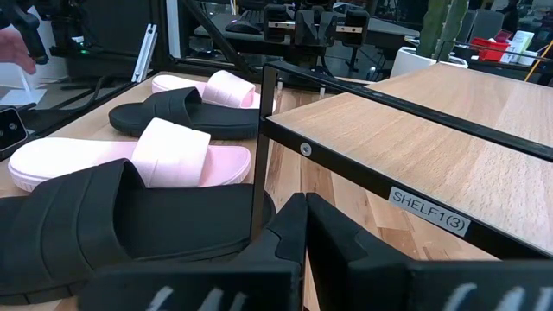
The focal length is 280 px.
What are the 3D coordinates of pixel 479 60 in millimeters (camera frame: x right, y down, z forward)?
(1592, -777, 2232)

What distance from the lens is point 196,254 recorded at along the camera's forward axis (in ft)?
0.727

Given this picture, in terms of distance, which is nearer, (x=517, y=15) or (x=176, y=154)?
(x=176, y=154)

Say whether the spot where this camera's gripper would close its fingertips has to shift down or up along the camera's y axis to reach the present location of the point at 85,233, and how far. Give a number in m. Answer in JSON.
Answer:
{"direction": "down", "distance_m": 0.037}

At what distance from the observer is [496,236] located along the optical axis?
111 mm

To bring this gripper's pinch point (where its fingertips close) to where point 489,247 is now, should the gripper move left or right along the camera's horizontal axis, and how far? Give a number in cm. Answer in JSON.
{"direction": "right", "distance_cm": 7.4}

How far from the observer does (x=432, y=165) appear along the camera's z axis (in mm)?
150

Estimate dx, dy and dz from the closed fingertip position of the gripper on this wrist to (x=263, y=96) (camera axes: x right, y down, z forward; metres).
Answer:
(-0.021, -0.054, 0.055)

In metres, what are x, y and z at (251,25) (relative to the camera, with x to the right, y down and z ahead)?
(-0.110, -0.470, 0.993)

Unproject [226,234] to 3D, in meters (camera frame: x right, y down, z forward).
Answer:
(-0.047, 0.066, 0.238)

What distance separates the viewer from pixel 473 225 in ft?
0.379

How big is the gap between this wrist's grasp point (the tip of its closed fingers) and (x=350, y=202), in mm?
247

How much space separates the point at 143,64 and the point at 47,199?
1.680 ft

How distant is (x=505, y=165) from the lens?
15.8 centimetres

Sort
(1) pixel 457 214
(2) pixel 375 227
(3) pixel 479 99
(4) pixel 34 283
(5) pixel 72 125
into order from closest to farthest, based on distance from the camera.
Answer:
(1) pixel 457 214 → (4) pixel 34 283 → (3) pixel 479 99 → (2) pixel 375 227 → (5) pixel 72 125

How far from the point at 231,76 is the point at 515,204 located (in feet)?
1.586

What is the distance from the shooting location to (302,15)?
0.484 meters

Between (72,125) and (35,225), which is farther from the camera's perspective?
(72,125)

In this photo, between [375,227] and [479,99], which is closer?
[479,99]

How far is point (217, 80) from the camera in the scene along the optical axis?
506 mm

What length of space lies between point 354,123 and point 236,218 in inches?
5.36

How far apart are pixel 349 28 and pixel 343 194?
313mm

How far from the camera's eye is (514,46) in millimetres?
2298

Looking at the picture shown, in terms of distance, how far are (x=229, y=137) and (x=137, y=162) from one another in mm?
182

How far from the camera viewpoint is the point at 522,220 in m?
0.118

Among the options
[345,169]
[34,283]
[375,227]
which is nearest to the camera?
[345,169]

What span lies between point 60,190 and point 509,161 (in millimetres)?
324
